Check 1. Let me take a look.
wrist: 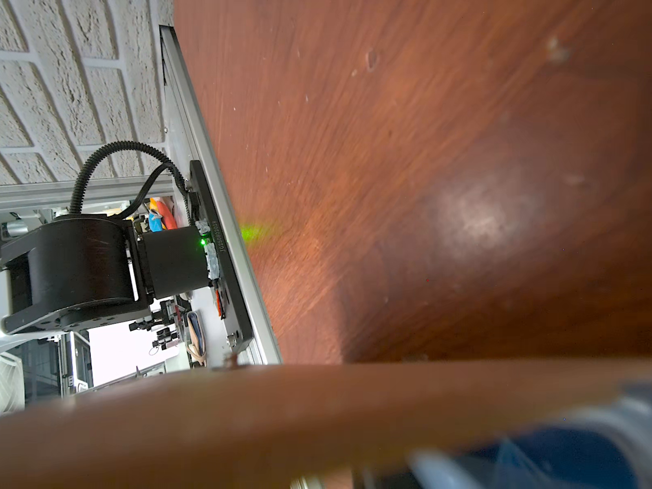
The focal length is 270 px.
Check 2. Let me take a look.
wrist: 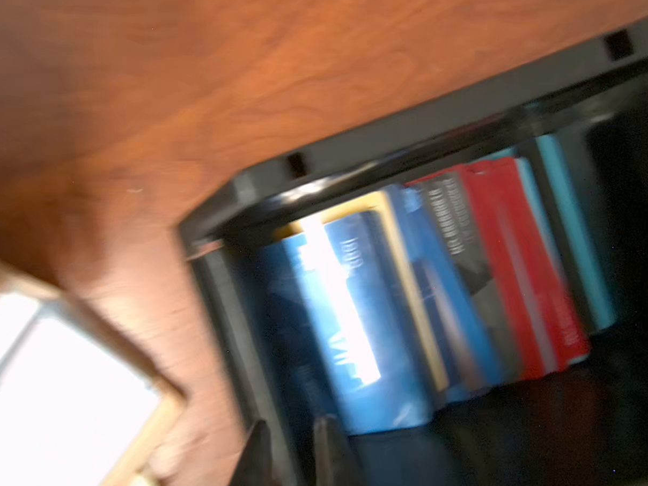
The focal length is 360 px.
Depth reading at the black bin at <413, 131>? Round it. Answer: 10 centimetres
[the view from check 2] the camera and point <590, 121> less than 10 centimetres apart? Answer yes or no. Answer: no
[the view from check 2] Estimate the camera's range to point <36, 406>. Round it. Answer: 17 centimetres
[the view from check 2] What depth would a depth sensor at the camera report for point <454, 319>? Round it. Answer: 16 centimetres
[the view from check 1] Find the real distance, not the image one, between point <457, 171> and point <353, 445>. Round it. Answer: 7 centimetres
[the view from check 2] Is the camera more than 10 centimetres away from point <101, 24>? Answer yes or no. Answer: yes
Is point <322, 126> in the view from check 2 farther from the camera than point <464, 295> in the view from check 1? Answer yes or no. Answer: yes
